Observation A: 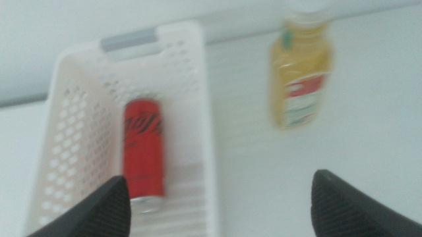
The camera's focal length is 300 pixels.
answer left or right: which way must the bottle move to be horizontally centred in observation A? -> Left
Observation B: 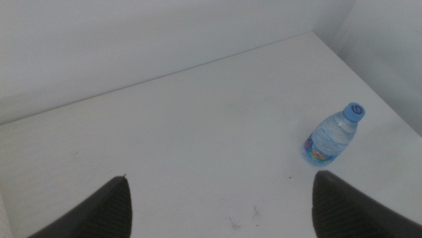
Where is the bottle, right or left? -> Right
